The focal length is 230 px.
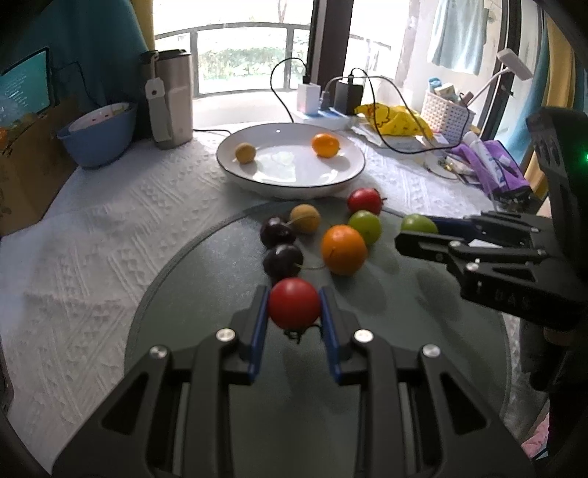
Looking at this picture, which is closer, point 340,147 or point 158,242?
point 158,242

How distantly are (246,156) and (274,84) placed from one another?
1764 millimetres

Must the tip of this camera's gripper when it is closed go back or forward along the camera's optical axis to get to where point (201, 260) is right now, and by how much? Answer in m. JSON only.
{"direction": "forward", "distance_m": 0.036}

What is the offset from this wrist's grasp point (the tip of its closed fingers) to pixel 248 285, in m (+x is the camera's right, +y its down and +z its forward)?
(-0.030, -0.001, 0.025)

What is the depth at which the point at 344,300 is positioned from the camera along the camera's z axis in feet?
0.497

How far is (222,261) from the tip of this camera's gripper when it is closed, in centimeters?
6.7

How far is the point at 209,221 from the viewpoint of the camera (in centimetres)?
19.9

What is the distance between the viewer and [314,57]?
0.381 m

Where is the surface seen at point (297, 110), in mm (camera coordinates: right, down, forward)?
(10, -241, 379)

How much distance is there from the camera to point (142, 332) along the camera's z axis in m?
0.119

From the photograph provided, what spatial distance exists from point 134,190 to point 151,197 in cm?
3.6

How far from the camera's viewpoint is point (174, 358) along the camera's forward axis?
0.067 meters

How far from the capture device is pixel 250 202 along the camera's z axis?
22.2cm

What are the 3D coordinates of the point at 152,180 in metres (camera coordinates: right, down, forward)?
(-0.178, -0.073, 0.241)

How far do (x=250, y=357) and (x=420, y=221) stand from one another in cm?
14.5

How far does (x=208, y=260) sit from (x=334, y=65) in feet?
1.547

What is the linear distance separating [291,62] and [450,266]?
200.1cm

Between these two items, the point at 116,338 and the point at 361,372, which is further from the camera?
the point at 116,338

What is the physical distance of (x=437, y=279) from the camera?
16.7cm

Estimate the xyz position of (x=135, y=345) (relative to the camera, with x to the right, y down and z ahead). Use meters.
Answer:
(-0.106, 0.073, 0.111)

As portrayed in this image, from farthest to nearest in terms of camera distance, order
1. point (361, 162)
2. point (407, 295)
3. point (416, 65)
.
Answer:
point (416, 65)
point (361, 162)
point (407, 295)

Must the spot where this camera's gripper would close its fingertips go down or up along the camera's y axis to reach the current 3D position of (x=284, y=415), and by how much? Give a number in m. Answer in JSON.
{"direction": "down", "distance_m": 0.065}

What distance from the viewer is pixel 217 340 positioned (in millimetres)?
74

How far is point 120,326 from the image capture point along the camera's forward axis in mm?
118

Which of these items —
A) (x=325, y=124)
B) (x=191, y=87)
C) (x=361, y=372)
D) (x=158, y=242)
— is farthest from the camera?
(x=325, y=124)

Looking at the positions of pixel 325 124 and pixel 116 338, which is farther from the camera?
pixel 325 124
